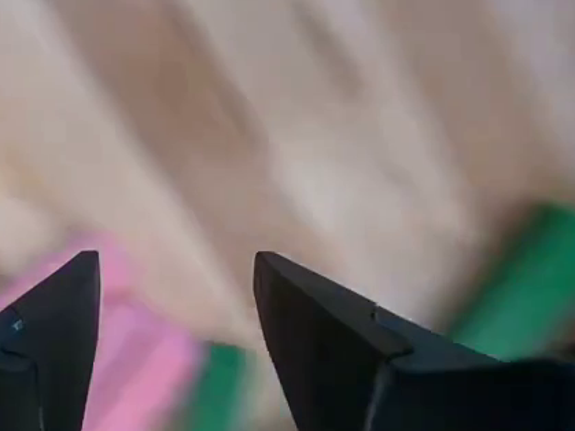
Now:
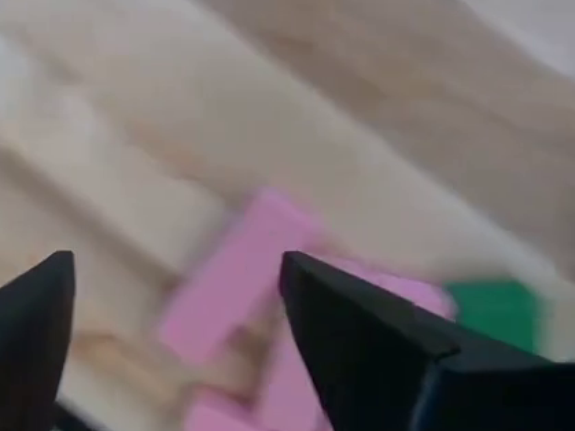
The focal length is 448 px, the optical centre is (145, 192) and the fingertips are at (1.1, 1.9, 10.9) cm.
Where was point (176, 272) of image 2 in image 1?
[4, 273]
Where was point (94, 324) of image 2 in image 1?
out of view
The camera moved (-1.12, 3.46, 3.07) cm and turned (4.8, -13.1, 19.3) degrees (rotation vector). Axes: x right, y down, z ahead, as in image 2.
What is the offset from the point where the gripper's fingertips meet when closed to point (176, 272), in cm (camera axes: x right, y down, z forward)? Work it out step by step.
Same point in image 1: (4, 273)
Lens distortion: small
Without the rotation = (4, 273) rotated by (-4.8, 13.1, -19.3) degrees = (147, 333)
Parallax in y = 333 - 272 = 61 px
Pixels from centre = 333 - 192 = 141 px
Depth = (focal length × move down - pixels from centre × move ahead) / parallax = (448 × 3.46 - 141 × 3.07) / 61 = (1550.08 - 432.87) / 61 = 1117.21 / 61 = 18.3 cm
Right of the camera = (x - centre x) × depth / focal length = (176 - 145) × 18.3 / 448 = 1.3 cm
Down from the camera = (y - centre y) × depth / focal length = (272 - 192) × 18.3 / 448 = 3.3 cm
From the fingertips = (right, down, depth) - fingertips = (1.3, 3.3, 18.3) - (1.1, 1.9, 10.9) = (0.2, 1.4, 7.4) cm
Between the fingers? no
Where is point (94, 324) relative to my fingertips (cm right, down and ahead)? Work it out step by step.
Same point in image 1: out of view, so can't triangulate
Depth ≈ 20.3 cm
Right of the camera = (x - centre x) × depth / focal length = (94 - 145) × 20.3 / 448 = -2.3 cm
Down from the camera = (y - centre y) × depth / focal length = (324 - 192) × 20.3 / 448 = 6.0 cm
From the fingertips = (right, down, depth) - fingertips = (-2.3, 6.0, 20.3) - (1.1, 1.9, 10.9) = (-3.4, 4.1, 9.4) cm
Between the fingers? no
